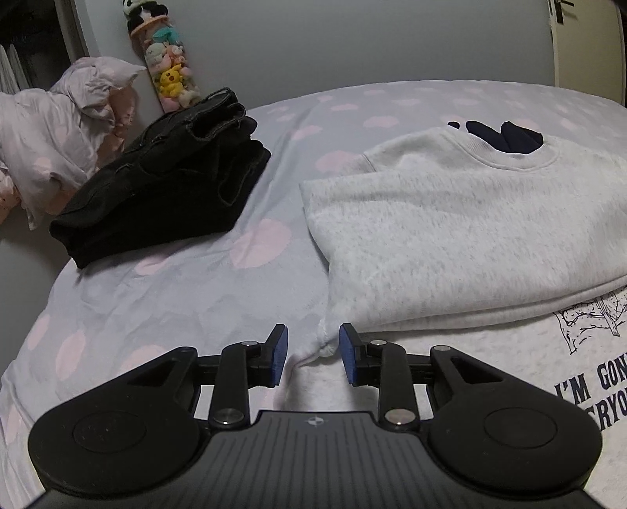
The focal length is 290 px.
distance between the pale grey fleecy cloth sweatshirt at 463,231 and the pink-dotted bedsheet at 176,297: 27 cm.
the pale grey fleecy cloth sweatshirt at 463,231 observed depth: 23 cm.
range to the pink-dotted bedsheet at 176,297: 27 cm.
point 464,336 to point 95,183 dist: 44 cm.
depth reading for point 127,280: 31 cm.
